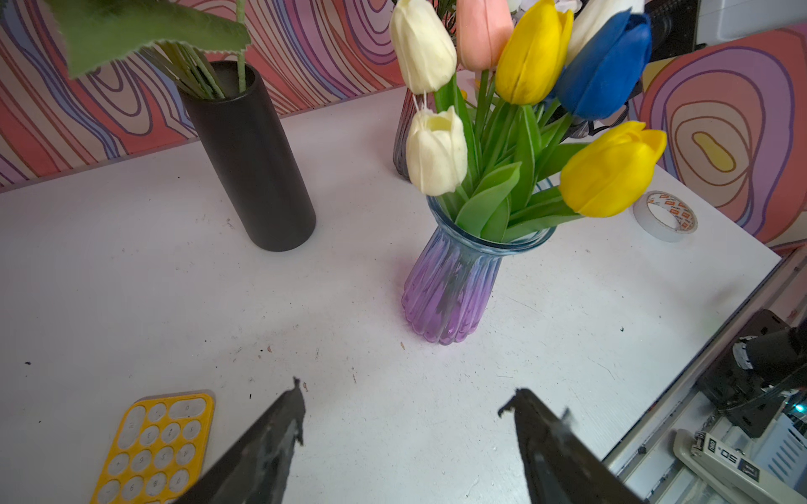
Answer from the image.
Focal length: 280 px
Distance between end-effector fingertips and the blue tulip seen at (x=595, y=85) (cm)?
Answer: 15.8
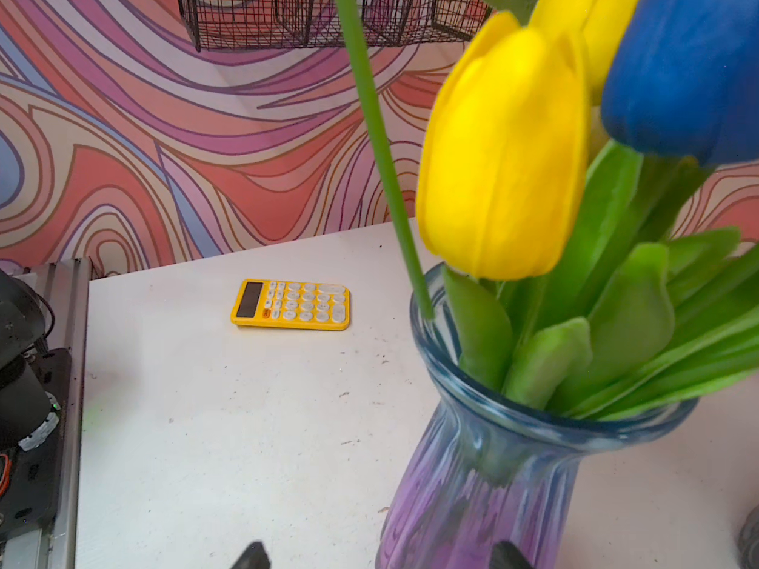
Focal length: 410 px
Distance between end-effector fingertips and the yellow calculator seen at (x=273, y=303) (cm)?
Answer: 43.8
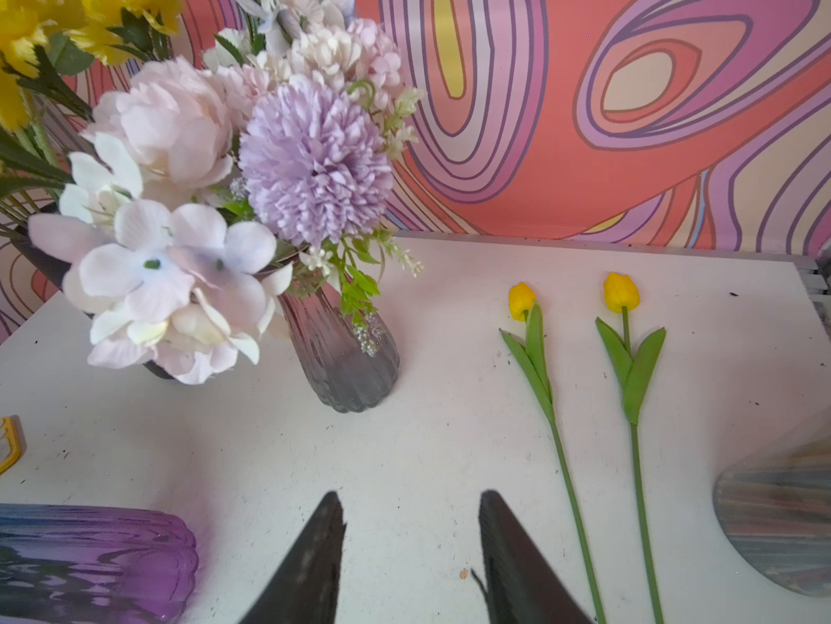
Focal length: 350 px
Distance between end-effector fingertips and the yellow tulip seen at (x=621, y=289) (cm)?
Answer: 40.3
